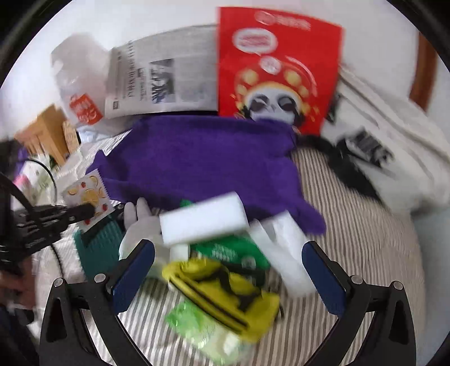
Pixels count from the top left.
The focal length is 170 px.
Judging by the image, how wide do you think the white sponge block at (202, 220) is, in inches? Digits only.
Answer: 1.4
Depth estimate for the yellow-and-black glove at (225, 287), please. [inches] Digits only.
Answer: 5.8
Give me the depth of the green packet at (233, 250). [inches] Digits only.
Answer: 7.7
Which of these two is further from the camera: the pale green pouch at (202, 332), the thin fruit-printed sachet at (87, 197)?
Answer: thin fruit-printed sachet
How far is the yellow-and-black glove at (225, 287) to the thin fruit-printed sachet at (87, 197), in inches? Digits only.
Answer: 7.9
